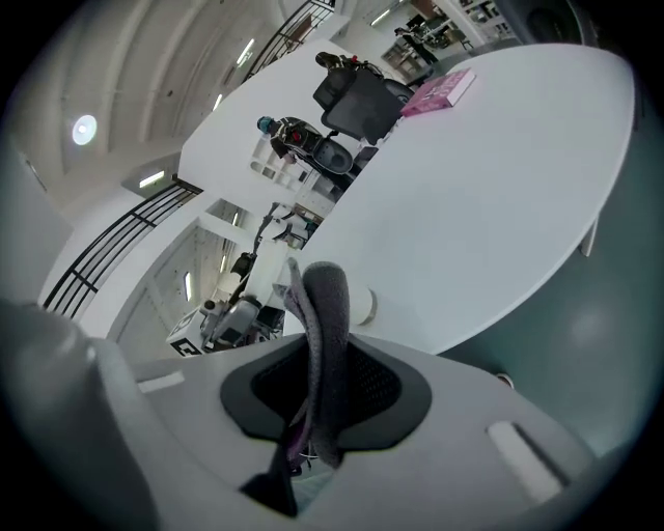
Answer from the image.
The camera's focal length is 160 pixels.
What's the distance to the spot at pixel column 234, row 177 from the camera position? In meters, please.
2.917
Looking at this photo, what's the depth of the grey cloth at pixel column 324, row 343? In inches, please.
3.3
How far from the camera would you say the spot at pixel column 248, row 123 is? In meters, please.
2.222
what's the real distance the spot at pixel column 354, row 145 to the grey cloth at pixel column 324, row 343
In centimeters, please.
356.1
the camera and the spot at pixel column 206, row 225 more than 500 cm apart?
no
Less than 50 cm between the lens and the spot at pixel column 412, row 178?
yes
